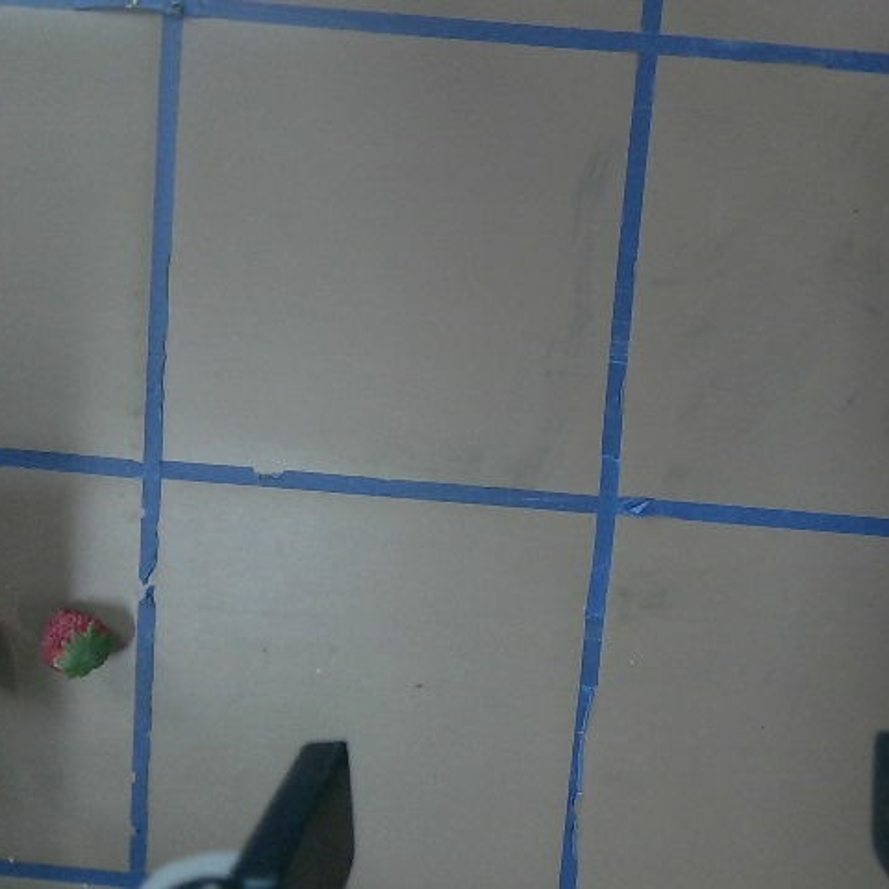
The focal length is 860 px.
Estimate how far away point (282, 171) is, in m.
0.44
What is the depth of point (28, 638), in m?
0.47
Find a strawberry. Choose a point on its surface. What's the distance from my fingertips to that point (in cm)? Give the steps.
Where the fingertips would meet: pixel (606, 757), depth: about 16.0 cm
Strawberry: pixel (76, 639), depth: about 44.5 cm
Forward = object depth - fingertip depth = 44.5 - 16.0 = 28.5 cm
Right of the fingertips: about -25.3 cm
Down from the fingertips: about 4.2 cm
Distance = sqrt(forward^2 + right^2 + down^2) = sqrt(28.5^2 + (-25.3)^2 + 4.2^2) = 38.3 cm
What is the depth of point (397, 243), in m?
0.44
